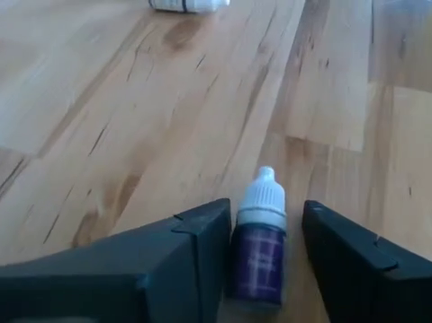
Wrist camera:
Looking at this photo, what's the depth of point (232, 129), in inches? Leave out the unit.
4.1
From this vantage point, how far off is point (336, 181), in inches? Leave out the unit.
3.8
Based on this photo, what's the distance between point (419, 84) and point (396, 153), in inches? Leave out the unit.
1.5
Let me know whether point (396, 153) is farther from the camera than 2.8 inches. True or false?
True.
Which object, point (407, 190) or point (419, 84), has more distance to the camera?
point (419, 84)
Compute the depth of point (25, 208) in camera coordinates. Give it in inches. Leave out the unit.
3.8
